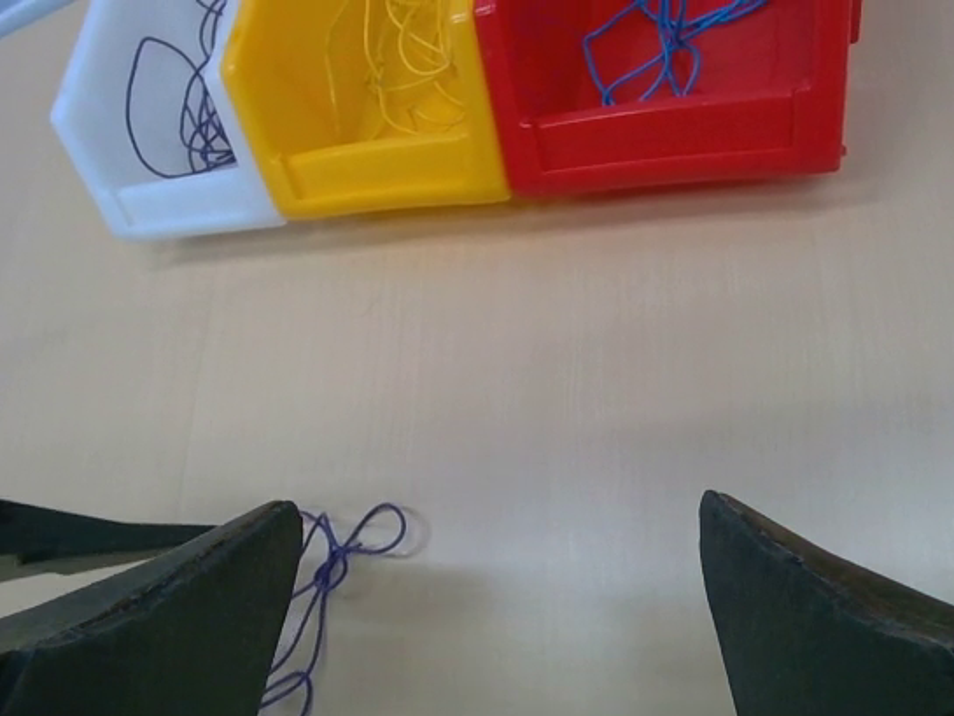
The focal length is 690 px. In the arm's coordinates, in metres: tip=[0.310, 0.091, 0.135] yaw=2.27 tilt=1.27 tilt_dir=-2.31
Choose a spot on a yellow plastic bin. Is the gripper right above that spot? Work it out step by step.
Yellow plastic bin: pixel (361, 100)
Where the gripper would land: (635, 581)
Offset right in the picture ≈ -0.108 m
Offset up in the picture ≈ 0.231 m
Picture right, in the arm's axes = (cos(yaw), sin(yaw)) = (cos(2.27), sin(2.27)) = (-0.644, 0.765)
Picture up, in the arm's axes = (-sin(yaw), cos(yaw)) = (-0.765, -0.644)
Move = offset right × picture right + offset up × picture up = -0.108 × (-0.644, 0.765) + 0.231 × (-0.765, -0.644) = (-0.107, -0.231) m
Target = tip + move = (0.310, 0.091) + (-0.107, -0.231) = (0.203, -0.140) m
Length of the move = √((-0.107)² + (-0.231)²) = 0.255 m
Lined up (within 0.02 m)? 0.255 ≥ 0.02, so no
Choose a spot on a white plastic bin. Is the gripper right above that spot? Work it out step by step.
White plastic bin: pixel (142, 205)
Where the gripper would land: (635, 581)
Offset right in the picture ≈ -0.221 m
Offset up in the picture ≈ 0.191 m
Picture right, in the arm's axes = (cos(yaw), sin(yaw)) = (cos(2.27), sin(2.27)) = (-0.644, 0.765)
Picture up, in the arm's axes = (-sin(yaw), cos(yaw)) = (-0.765, -0.644)
Move = offset right × picture right + offset up × picture up = -0.221 × (-0.644, 0.765) + 0.191 × (-0.765, -0.644) = (-0.004, -0.292) m
Target = tip + move = (0.310, 0.091) + (-0.004, -0.292) = (0.306, -0.201) m
Length of the move = √((-0.004)² + (-0.292)²) = 0.292 m
Lined up (within 0.02 m)? 0.292 ≥ 0.02, so no
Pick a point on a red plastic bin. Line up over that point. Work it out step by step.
Red plastic bin: pixel (760, 114)
Where the gripper would land: (635, 581)
Offset right in the picture ≈ 0.065 m
Offset up in the picture ≈ 0.140 m
Picture right, in the arm's axes = (cos(yaw), sin(yaw)) = (cos(2.27), sin(2.27)) = (-0.644, 0.765)
Picture up, in the arm's axes = (-sin(yaw), cos(yaw)) = (-0.765, -0.644)
Move = offset right × picture right + offset up × picture up = 0.065 × (-0.644, 0.765) + 0.140 × (-0.765, -0.644) = (-0.149, -0.040) m
Target = tip + move = (0.310, 0.091) + (-0.149, -0.040) = (0.161, 0.051) m
Length of the move = √((-0.149)² + (-0.040)²) = 0.154 m
Lined up to begin with (within 0.02 m)? 0.154 ≥ 0.02, so no
